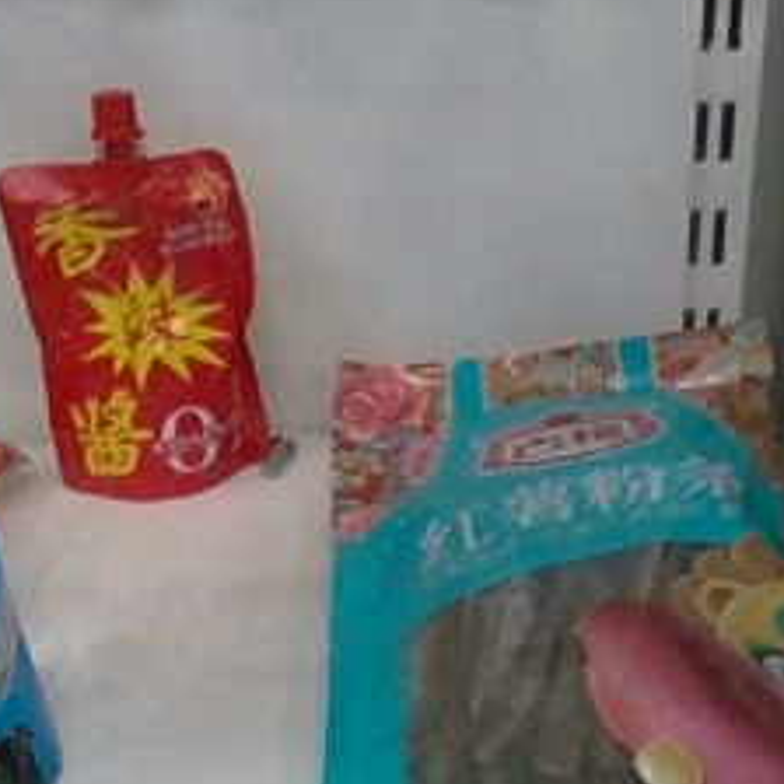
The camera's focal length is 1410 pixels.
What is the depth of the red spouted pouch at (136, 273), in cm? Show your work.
Actual size ≈ 17.4 cm
Opposite edges: (96, 97), (186, 492)
Size in pixels = √((186 − 96)² + (492 − 97)²) = 405 px
Depth = focal length × actual size ÷ size in pixels = 1410 × 17.4 ÷ 405 = 60.6 cm
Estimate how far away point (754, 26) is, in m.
0.608
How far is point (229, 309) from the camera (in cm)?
60.5
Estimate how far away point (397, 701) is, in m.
0.466
